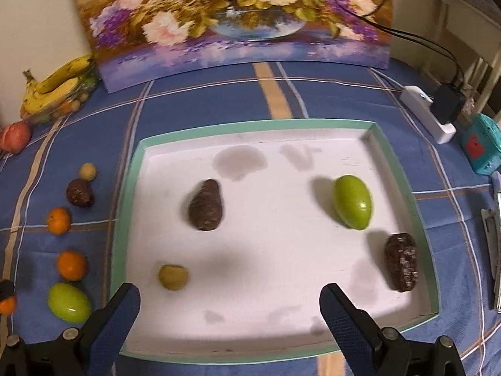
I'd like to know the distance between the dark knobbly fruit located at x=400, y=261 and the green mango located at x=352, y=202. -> 70 mm
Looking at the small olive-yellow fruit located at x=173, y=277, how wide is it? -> 26 mm
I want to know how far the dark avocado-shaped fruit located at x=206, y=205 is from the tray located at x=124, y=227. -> 85 mm
